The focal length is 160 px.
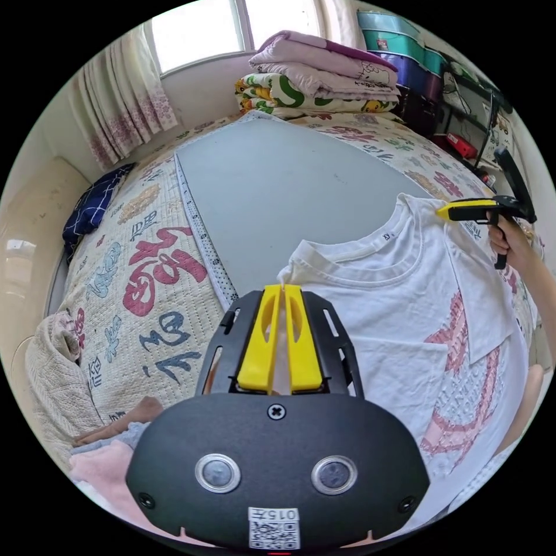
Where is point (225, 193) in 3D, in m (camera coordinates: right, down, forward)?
(-0.113, -0.183, 0.319)

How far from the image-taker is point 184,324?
0.725 ft

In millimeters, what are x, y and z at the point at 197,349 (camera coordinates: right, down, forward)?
(-116, 102, 206)

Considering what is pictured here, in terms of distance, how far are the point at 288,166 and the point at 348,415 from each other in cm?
43.4

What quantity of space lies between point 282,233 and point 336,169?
9.33 inches

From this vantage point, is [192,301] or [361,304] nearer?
[361,304]

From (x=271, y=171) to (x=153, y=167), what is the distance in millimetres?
773

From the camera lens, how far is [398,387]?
13.7cm

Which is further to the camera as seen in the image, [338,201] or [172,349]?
[338,201]

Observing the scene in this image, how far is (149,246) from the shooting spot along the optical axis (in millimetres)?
298

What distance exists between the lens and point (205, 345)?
0.21m

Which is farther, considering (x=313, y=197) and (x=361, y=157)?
(x=361, y=157)

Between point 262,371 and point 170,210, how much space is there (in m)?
0.44

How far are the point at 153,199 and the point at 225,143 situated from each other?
34.0 cm

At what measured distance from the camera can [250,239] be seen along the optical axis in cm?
25.2

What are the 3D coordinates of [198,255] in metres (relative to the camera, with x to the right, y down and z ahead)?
(-0.143, -0.041, 0.273)

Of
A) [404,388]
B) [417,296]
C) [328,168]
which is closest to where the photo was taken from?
[404,388]

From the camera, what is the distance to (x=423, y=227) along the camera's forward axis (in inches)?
9.02

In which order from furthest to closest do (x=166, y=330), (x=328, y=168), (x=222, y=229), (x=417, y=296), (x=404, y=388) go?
(x=328, y=168) > (x=222, y=229) > (x=166, y=330) > (x=417, y=296) > (x=404, y=388)

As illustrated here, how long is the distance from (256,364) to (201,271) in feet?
0.76

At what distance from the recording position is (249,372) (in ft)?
0.21

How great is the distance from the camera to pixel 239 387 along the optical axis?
0.197ft
